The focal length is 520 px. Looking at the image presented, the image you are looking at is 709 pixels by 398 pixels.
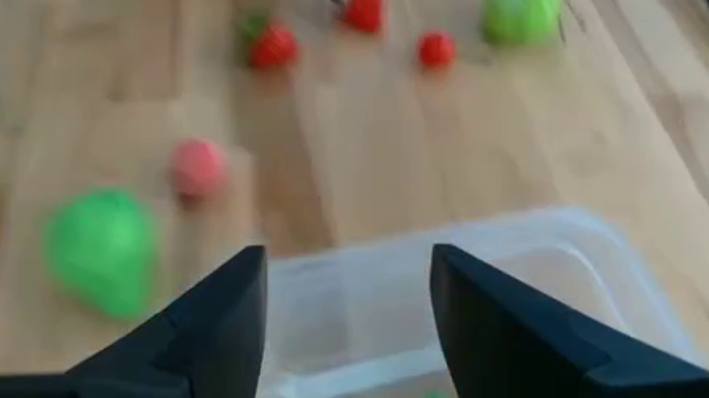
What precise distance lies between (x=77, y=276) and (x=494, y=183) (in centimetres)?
22.6

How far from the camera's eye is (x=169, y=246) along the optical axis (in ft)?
0.870

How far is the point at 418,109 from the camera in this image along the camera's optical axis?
0.334 m

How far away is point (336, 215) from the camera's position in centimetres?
28.8

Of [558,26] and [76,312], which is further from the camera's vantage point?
[558,26]

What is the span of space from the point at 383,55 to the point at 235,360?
30.5 centimetres

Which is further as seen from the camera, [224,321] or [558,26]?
[558,26]

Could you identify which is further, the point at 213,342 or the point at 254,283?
the point at 254,283

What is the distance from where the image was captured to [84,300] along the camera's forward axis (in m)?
0.245

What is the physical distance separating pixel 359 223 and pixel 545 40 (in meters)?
0.206

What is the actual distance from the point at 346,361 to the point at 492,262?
96mm

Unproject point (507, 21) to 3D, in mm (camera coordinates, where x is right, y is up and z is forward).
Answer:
(104, 122, 365)

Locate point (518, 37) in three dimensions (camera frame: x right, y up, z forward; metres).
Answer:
(0.113, 0.112, 0.370)

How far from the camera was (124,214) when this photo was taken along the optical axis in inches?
8.91

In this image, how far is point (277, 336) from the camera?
9.87 inches

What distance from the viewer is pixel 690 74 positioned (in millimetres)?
380

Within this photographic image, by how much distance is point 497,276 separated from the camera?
93 mm

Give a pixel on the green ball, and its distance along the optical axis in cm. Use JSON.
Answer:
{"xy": [100, 249], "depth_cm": 21.9}
